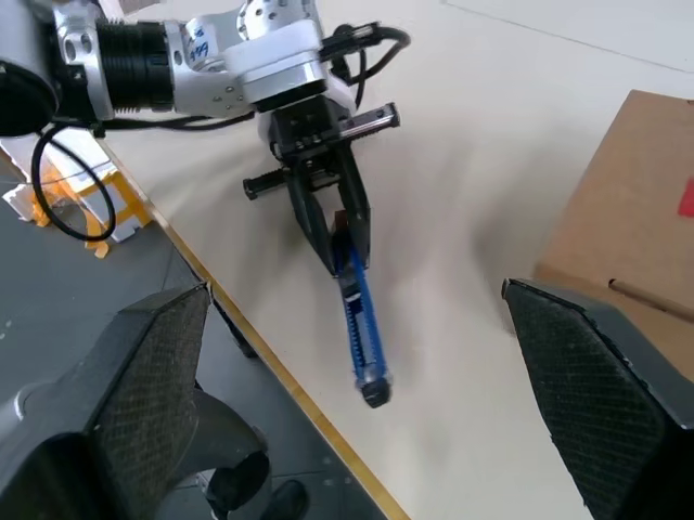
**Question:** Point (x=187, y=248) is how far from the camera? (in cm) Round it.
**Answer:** 30 centimetres

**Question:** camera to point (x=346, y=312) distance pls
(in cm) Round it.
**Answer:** 22 centimetres

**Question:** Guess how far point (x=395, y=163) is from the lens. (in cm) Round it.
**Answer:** 31 centimetres

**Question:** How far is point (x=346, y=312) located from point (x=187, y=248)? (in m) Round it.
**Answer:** 0.14 metres

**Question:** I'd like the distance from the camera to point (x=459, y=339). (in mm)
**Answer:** 220 millimetres

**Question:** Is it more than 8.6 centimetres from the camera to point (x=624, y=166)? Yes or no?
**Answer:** yes

